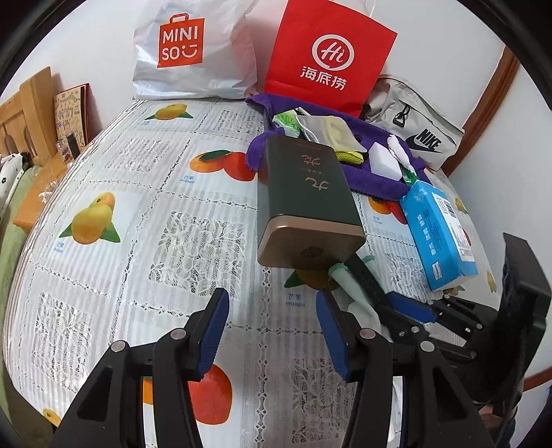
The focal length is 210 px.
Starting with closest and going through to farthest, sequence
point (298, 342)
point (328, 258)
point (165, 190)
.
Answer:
point (298, 342), point (328, 258), point (165, 190)

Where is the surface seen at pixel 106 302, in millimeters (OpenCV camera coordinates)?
(-138, 53, 131)

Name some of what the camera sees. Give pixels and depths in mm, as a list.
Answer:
- purple towel (376,179): 258 mm

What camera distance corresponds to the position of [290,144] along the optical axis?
0.194 meters

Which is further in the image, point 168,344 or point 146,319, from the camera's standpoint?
point 146,319

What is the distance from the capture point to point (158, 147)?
237 mm

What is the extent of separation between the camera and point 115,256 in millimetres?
152

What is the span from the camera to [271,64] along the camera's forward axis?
12.60 inches

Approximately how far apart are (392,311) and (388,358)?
12.3 centimetres

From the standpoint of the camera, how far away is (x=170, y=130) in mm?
261

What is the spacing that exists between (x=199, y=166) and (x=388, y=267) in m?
0.257

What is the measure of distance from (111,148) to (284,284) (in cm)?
29.8

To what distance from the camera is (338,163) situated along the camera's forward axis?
20.0cm

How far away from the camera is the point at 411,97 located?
0.339 metres

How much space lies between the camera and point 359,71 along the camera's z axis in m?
0.307

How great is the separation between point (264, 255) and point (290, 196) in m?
0.052

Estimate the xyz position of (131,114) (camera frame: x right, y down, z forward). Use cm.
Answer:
(-25.6, -22.7, 27.1)

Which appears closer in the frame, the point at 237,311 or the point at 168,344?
the point at 168,344
